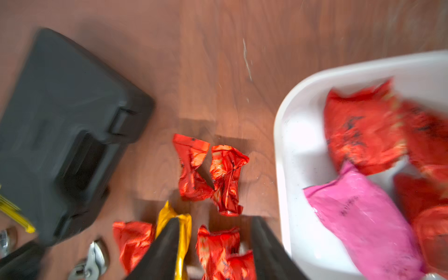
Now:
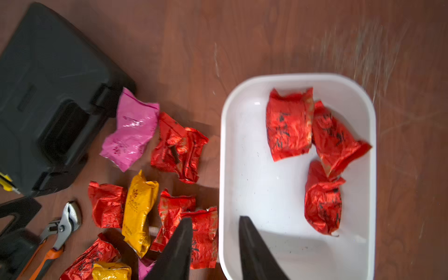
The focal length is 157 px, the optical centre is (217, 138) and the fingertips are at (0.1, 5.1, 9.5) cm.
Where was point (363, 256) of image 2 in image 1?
out of view
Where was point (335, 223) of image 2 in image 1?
out of view
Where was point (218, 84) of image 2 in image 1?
[252, 88]
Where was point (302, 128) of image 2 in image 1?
[387, 134]
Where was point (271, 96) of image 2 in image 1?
[330, 99]
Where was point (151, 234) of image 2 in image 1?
[191, 276]
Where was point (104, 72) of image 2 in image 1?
[119, 94]
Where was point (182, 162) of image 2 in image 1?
[220, 189]
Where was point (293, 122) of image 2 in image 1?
[369, 128]
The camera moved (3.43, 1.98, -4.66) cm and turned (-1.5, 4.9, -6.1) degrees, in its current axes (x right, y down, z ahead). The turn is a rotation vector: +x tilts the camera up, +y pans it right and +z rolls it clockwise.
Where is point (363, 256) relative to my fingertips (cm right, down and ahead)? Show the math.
Match in image 1: out of view, so can't triangulate
Estimated depth ~ 19.0 cm
Right of the camera ~ 17.7 cm
Down from the camera ~ 13.3 cm
Offset = (right, down, depth) - fingertips = (17.7, 13.3, 19.0) - (0.1, 5.1, 9.5) = (17.6, 8.2, 9.5) cm
If I closed now, would that point be between the fingertips? no
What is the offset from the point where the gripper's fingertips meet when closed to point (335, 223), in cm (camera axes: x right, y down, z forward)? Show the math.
Match in image 1: out of view, so can't triangulate
Estimated depth ~ 20.3 cm
Right of the camera ~ 15.3 cm
Down from the camera ~ 10.3 cm
Offset = (right, down, depth) - fingertips = (15.3, 10.3, 20.3) - (0.1, 5.1, 9.5) = (15.2, 5.2, 10.8) cm
If I closed now, would that point be between the fingertips? no
